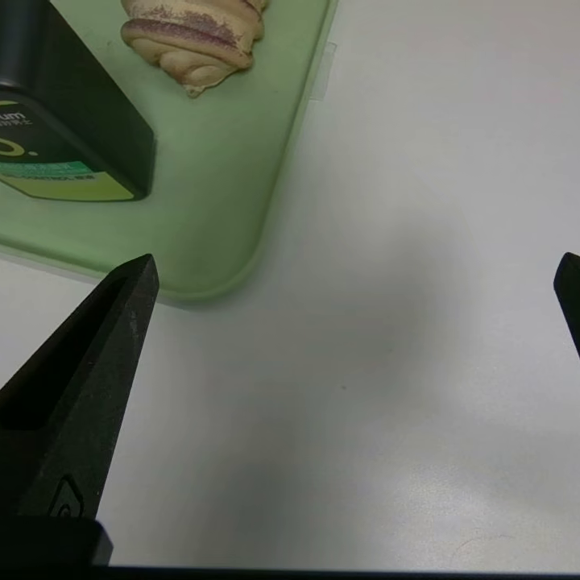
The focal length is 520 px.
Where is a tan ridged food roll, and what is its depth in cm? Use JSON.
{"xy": [192, 37], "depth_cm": 21.8}
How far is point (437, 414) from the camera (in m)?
0.221
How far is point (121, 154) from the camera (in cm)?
21.0
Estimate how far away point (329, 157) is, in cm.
24.3
